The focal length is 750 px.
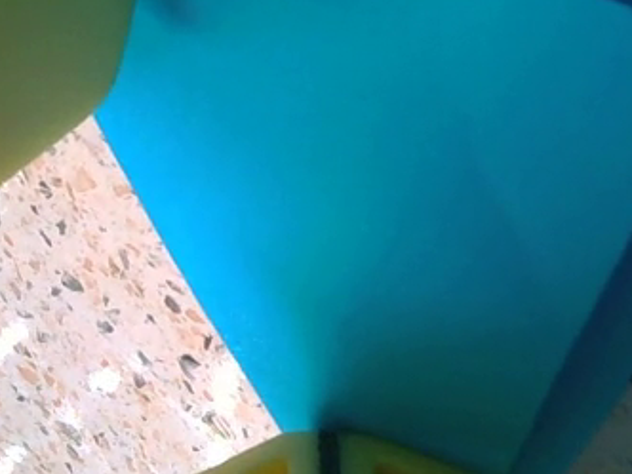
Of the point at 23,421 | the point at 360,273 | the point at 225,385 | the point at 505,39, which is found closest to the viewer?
the point at 505,39

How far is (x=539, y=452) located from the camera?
7.6 cm

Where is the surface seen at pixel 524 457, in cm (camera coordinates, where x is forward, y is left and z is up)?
(7.7, -2.1, -2.3)

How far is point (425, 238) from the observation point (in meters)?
0.070

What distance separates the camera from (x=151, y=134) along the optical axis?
8.4 centimetres

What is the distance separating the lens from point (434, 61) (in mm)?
61

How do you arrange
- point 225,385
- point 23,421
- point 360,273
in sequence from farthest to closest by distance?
point 23,421 > point 225,385 > point 360,273

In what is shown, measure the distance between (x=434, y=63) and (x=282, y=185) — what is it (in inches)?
0.90

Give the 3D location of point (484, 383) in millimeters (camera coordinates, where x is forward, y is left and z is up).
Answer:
(74, -17, -14)

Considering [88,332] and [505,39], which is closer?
[505,39]

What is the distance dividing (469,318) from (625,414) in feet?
0.054

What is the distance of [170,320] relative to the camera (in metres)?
0.102

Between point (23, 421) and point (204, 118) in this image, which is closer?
point (204, 118)

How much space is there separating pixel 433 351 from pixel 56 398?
0.272 feet

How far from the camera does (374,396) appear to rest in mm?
84

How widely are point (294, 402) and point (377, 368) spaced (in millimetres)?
16

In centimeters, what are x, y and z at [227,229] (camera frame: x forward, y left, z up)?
(8.5, 1.0, 0.1)

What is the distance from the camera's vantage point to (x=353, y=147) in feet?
0.229

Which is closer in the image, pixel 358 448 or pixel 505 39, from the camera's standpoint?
pixel 505 39

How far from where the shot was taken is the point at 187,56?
0.076 m

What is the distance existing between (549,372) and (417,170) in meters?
0.022

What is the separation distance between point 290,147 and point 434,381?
28 millimetres

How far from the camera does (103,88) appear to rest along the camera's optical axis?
0.235ft
